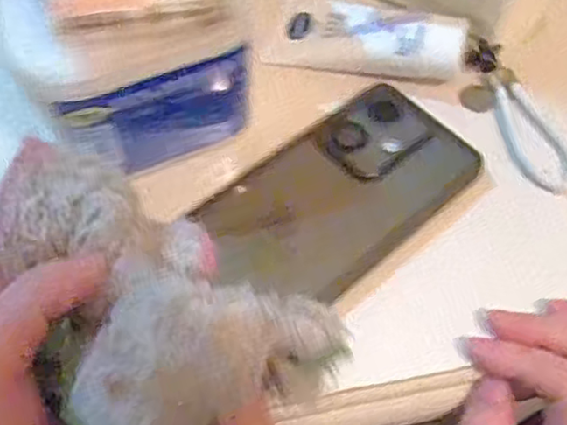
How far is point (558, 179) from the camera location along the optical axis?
0.33 metres

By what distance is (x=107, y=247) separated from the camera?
0.19m

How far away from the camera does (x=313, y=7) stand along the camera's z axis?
38.5 centimetres

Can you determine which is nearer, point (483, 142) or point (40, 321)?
point (40, 321)

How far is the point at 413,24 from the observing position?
0.35 metres

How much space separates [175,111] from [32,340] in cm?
15.9

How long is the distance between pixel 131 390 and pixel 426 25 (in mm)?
259

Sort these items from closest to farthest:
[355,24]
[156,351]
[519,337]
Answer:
[156,351]
[519,337]
[355,24]

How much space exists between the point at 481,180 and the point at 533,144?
39 millimetres

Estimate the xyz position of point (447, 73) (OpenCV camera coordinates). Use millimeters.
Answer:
(90, -77, 348)

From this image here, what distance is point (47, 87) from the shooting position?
273 millimetres

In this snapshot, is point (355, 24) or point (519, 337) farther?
point (355, 24)

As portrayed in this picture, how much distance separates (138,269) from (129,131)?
13.2 centimetres

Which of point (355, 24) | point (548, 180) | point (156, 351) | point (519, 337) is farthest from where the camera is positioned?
point (355, 24)

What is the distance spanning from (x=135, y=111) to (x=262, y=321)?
144mm

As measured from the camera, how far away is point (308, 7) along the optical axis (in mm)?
387

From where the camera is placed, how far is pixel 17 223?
0.606 ft

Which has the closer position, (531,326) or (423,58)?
(531,326)

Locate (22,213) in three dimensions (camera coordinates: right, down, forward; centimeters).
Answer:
(-7.3, 0.0, 18.6)

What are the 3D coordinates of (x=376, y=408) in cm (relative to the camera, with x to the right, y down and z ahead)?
(4.2, 8.7, 28.7)

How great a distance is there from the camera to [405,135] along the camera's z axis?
33.4 centimetres

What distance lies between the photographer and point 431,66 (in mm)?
348

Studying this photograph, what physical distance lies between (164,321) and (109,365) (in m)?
0.02
